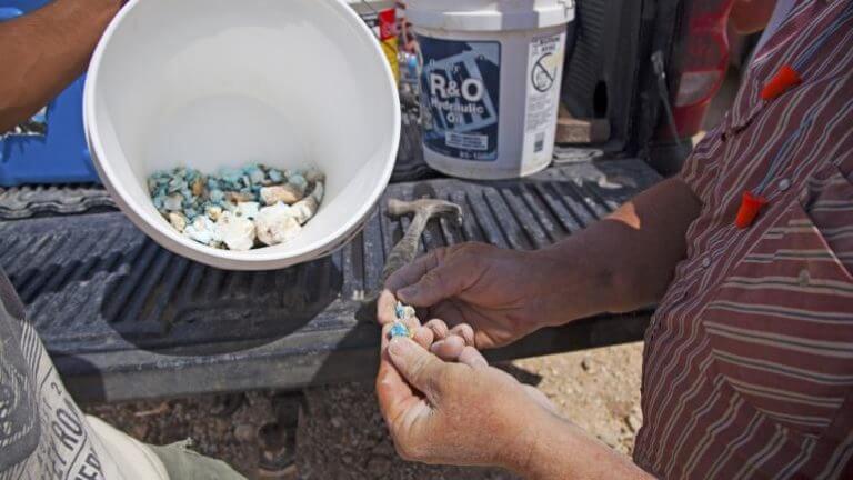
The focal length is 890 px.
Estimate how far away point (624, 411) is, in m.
1.580
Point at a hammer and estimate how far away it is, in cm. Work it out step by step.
Position in the image: (408, 240)
Edges: (358, 319), (433, 199)
Span in pixels = sqrt((433 - 358)**2 + (319 - 199)**2) = 142 px
Actual span ~ 20.0 cm
Distance from the camera = focal length * actual span / span in pixels = 890 * 20.0 / 142 = 125.4 cm
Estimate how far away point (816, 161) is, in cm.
81.7
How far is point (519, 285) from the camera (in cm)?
105.0
